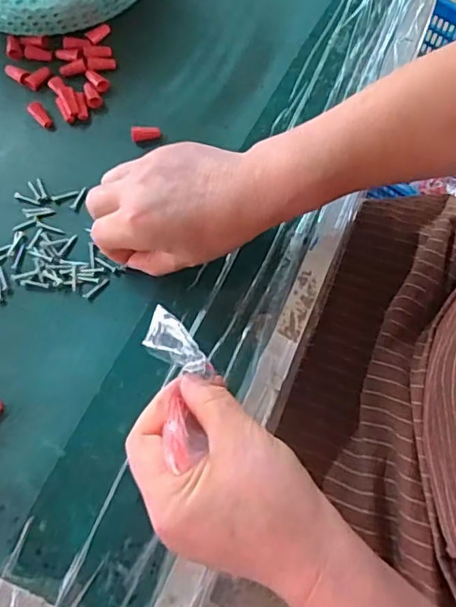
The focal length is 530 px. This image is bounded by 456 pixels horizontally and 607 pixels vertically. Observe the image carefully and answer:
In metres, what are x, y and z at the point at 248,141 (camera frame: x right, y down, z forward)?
(0.018, -0.141, 0.427)

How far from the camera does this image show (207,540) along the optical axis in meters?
0.28

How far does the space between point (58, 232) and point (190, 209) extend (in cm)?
13.7

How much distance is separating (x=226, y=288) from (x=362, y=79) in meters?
0.22

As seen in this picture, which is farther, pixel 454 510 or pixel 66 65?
pixel 66 65

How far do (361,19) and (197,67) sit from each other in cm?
16.1

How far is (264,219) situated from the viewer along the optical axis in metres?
0.33

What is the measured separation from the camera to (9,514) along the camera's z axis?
1.293ft

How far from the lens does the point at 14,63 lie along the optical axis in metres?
0.46

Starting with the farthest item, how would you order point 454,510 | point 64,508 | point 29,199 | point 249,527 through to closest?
1. point 29,199
2. point 64,508
3. point 454,510
4. point 249,527

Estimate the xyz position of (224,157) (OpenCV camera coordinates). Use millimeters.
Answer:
(-1, -104, 350)

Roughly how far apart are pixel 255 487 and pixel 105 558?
151 mm

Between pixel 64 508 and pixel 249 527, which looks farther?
pixel 64 508

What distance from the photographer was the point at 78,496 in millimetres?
388

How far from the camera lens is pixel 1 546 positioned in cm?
39.3

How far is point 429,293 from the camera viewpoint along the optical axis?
1.367 ft

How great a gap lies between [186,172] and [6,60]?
0.794 ft

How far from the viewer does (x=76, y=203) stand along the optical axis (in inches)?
16.72

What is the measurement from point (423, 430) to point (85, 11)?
0.43 meters

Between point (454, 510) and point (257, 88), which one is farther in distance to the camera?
point (257, 88)

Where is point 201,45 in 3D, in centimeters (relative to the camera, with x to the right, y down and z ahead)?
(-2.4, -24.1, 45.2)

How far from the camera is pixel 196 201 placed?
33.4 cm

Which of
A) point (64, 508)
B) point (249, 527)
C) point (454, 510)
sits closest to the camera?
point (249, 527)
